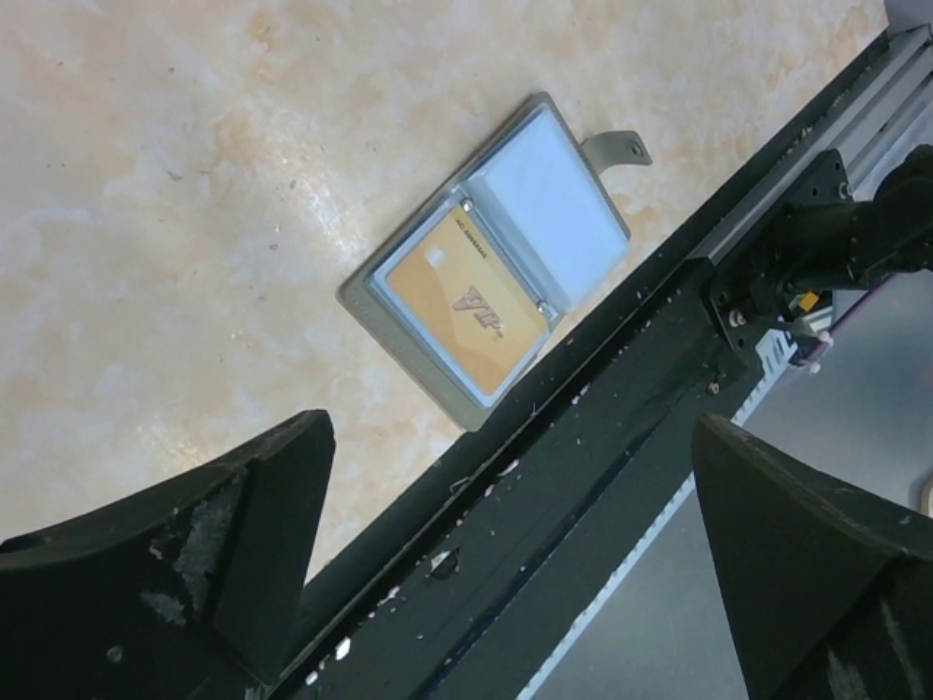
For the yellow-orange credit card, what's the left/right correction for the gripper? 2.5 cm left
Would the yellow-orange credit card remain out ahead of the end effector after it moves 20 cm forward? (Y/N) N
